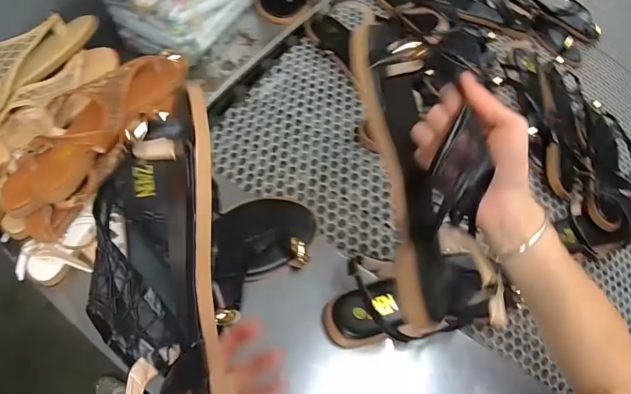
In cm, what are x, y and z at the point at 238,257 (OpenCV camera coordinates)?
(-7.8, 6.0, 42.3)

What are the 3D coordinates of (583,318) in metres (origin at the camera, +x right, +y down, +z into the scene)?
(0.216, 0.089, 0.280)

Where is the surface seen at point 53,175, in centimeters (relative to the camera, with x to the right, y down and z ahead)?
(-26.4, -3.2, 37.3)

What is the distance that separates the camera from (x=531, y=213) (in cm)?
28.5

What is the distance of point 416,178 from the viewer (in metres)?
0.314

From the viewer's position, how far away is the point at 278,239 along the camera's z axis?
0.438 m

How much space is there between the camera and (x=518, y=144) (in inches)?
10.92

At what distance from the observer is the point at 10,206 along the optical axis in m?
0.381

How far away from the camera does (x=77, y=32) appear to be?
1.483 feet

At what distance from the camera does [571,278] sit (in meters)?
0.289

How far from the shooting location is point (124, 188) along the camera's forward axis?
388mm

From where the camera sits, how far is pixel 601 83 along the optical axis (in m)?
0.661
